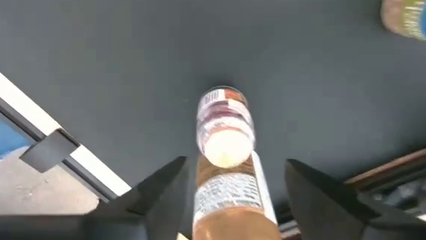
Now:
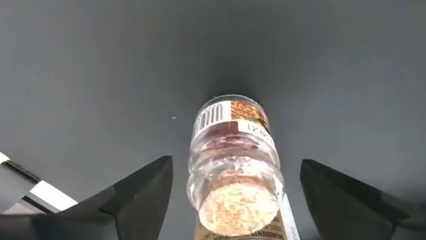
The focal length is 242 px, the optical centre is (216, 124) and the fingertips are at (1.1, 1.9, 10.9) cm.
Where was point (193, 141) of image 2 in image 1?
[199, 113]
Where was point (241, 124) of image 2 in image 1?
[230, 101]
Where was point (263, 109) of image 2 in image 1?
[244, 96]
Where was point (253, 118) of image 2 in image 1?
[238, 100]
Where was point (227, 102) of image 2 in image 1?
[221, 90]
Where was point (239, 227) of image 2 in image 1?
[228, 161]
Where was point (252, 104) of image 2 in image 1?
[237, 92]
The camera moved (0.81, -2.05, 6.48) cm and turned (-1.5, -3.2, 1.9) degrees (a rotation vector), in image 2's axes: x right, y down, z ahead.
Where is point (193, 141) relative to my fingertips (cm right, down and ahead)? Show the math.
Match in image 1: (199, 113)
Lens distortion: small
Without the rotation = (199, 113) rotated by (1.5, 3.2, -1.9) degrees = (212, 107)
Shift in y = 107 - 141 = -34 px
Pixels from centre = 107 - 124 = -17 px
Depth = (focal length * move down - pixels from centre * move ahead) / shift = (242 * (-2.05) - (-17) * 6.48) / (-34) = (-496.1 - (-110.16)) / (-34) = -385.94 / (-34) = 11.4 cm
Right of the camera = (x - centre x) * depth / focal length = (193 - 216) * 11.4 / 242 = -1.1 cm
Down from the camera = (y - centre y) * depth / focal length = (141 - 124) * 11.4 / 242 = 0.8 cm
From the fingertips = (right, down, depth) - fingertips = (-1.1, 0.8, 11.4) - (1.1, 1.9, 10.9) = (-2.2, -1.1, 0.5) cm
Would the fingertips close on that exact spot? maybe
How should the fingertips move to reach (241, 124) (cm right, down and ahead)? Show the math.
Match in image 1: (230, 101)
Lens distortion: small
Without the rotation = (230, 101) rotated by (1.5, 3.2, -1.9) degrees = (243, 94)
Shift in y = 94 - 124 = -30 px
Pixels from centre = 94 - 124 = -30 px
Depth = (focal length * move down - pixels from centre * move ahead) / shift = (242 * (-2.05) - (-30) * 6.48) / (-30) = (-496.1 - (-194.4)) / (-30) = -301.7 / (-30) = 10.1 cm
Right of the camera = (x - centre x) * depth / focal length = (241 - 216) * 10.1 / 242 = 1.0 cm
Down from the camera = (y - centre y) * depth / focal length = (124 - 124) * 10.1 / 242 = 0.0 cm
From the fingertips = (right, down, depth) - fingertips = (1.0, 0.0, 10.1) - (1.1, 1.9, 10.9) = (-0.1, -1.9, -0.8) cm
Would the fingertips close on that exact spot? no
